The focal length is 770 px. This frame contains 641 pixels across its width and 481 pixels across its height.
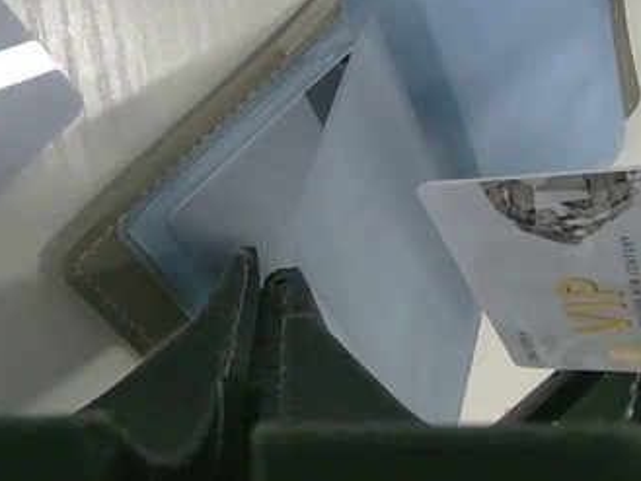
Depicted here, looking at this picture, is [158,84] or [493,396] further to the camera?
[493,396]

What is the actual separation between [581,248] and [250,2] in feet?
0.249

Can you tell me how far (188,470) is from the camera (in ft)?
0.173

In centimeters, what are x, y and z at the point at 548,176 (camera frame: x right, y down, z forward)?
(3.6, -1.0, 12.0)

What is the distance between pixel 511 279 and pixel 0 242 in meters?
0.095

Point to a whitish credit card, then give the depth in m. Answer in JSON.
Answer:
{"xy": [595, 248], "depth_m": 0.137}

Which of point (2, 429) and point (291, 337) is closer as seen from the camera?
point (2, 429)

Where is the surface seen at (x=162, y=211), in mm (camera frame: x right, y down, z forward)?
(-29, -5, 139)

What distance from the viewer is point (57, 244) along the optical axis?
13.3 centimetres

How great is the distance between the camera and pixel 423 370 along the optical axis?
0.178 meters

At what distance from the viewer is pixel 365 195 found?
0.157 m

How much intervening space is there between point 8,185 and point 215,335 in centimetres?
4.6

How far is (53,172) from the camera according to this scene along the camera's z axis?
128 millimetres

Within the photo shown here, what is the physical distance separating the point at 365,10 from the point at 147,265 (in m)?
0.066

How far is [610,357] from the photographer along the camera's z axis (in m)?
0.174

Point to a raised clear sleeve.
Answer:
(380, 238)

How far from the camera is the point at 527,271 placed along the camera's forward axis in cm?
14.8

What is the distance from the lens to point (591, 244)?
0.445 feet

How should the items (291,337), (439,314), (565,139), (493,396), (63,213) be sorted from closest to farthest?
(291,337)
(63,213)
(439,314)
(565,139)
(493,396)
